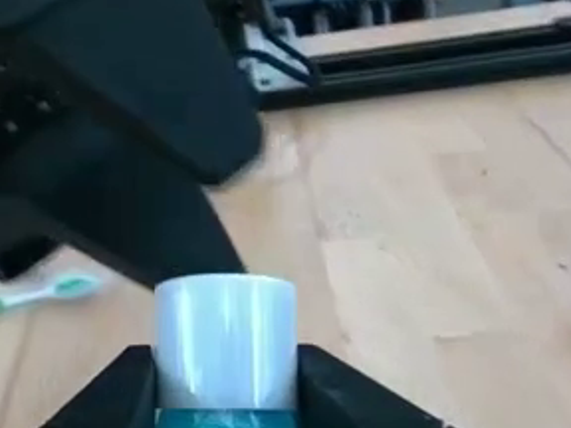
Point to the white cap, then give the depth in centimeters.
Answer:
[227, 337], 9.1 centimeters

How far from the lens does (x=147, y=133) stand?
0.290 feet

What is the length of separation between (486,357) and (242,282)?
287mm

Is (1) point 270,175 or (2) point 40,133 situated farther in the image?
(1) point 270,175

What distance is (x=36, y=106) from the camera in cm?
15.1

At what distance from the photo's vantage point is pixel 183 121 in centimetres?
8.9

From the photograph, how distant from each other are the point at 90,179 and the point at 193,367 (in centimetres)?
6.8

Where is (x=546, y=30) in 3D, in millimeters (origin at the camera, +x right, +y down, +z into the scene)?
(235, -168, 665)

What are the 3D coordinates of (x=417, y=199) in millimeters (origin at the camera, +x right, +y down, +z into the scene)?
(89, -9, 478)

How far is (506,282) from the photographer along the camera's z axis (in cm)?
40.1

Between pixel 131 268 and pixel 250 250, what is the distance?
0.309 meters

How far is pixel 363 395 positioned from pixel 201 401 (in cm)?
2.2

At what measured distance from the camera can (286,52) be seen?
626mm

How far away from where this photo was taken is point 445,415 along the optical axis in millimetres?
320

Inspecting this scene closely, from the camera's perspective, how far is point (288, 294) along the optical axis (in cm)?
10.0

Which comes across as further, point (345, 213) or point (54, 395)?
point (345, 213)

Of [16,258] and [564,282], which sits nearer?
[16,258]

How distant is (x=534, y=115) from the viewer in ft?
1.868
